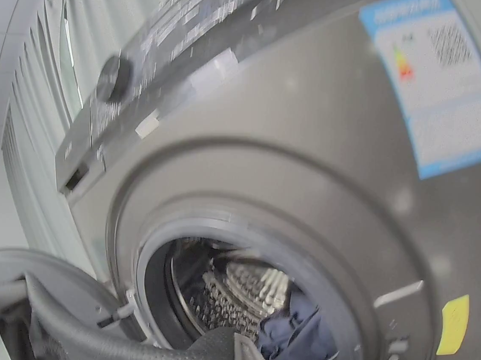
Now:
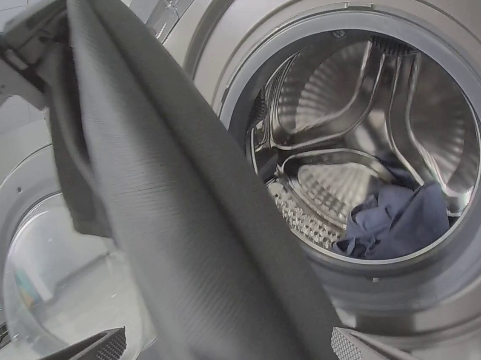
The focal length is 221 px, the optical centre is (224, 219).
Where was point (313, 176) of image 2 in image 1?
[239, 272]
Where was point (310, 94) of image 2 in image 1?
hidden
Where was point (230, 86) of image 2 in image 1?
[144, 245]
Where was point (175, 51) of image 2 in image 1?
[103, 196]
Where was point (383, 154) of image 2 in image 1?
hidden
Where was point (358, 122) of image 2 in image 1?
hidden
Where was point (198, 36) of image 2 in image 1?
[120, 193]
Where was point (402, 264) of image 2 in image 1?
out of view
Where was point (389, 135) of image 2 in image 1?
hidden
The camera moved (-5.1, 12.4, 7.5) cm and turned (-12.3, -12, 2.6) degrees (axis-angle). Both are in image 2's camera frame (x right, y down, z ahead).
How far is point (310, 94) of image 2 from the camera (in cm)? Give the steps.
Match in image 1: hidden, so can't triangulate
Estimated depth ≈ 43.9 cm
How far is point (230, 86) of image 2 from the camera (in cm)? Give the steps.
Match in image 1: (144, 245)
Lens distortion: too large to triangulate
Estimated depth ≈ 22.5 cm
